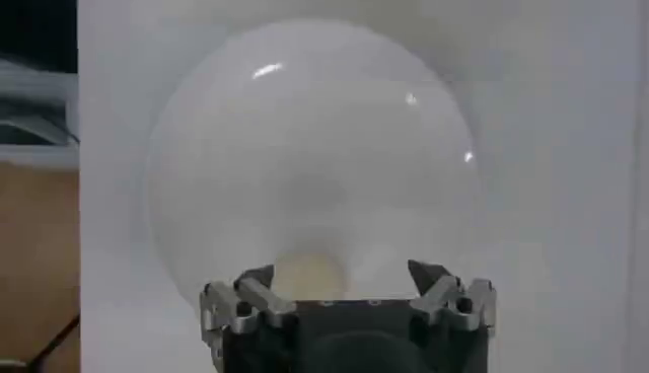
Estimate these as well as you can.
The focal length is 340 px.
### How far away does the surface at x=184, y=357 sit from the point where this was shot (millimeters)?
320

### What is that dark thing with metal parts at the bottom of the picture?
It looks like a robot gripper with two fingers.

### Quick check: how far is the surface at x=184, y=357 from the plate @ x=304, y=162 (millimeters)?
220

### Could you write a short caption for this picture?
A robot gripper hovers over a round white dish on a white surface.

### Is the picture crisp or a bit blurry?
A bit blurry.

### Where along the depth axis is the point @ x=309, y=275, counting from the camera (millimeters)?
328

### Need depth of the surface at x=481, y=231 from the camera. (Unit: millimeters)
358

